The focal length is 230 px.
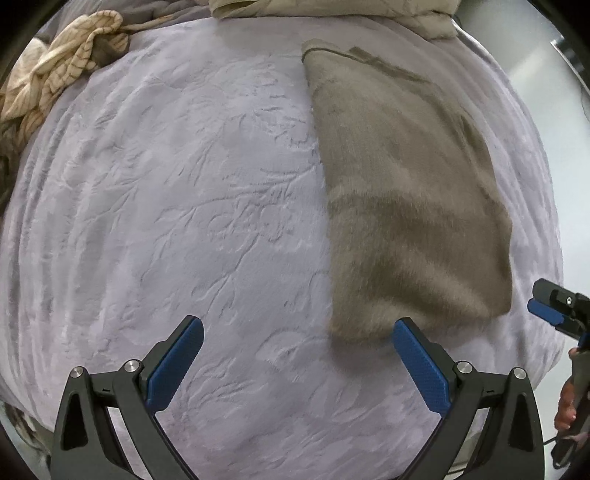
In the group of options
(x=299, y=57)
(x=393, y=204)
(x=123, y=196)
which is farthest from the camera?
(x=299, y=57)

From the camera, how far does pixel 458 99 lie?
8.49 inches

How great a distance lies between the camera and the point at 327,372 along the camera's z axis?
15.5 cm

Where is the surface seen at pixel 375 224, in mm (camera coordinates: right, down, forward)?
(51, -17, 141)

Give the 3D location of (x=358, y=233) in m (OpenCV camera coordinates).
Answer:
(0.039, -0.011, 0.140)

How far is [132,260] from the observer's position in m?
0.155

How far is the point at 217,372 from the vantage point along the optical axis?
145mm

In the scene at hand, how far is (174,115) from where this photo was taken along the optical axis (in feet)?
0.594

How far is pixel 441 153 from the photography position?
167 mm

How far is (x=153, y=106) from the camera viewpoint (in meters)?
0.179

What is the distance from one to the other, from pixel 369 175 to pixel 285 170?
0.231 feet

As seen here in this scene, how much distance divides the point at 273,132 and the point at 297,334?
169mm

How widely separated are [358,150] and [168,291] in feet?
0.576

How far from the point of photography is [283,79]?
19.0cm

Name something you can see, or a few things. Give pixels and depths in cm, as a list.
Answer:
- pale lilac plush blanket [166,221]: 16.1 cm

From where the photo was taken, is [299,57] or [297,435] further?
[299,57]

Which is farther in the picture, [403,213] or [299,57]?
[299,57]

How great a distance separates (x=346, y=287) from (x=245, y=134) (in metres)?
0.154
